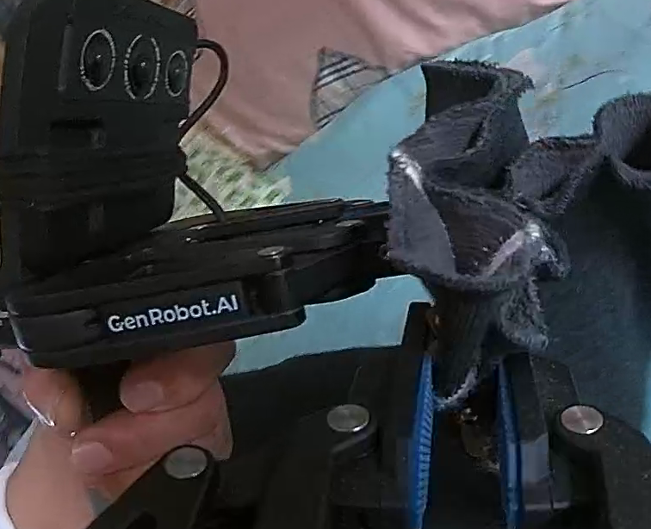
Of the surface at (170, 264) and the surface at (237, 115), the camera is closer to the surface at (170, 264).
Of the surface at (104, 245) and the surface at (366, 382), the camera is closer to the surface at (366, 382).
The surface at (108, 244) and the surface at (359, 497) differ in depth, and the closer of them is the surface at (359, 497).
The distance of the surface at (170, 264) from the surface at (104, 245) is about 4.6 cm.
